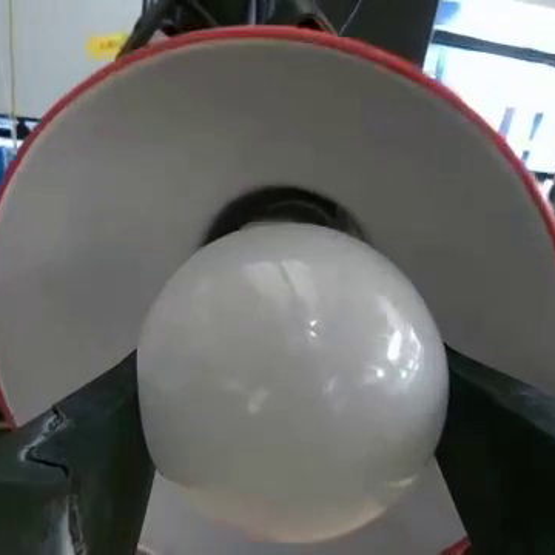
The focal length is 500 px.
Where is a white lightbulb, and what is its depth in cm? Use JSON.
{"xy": [285, 378], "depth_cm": 7.8}
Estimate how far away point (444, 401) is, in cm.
8.6
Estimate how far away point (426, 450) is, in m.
0.08
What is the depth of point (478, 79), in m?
3.53
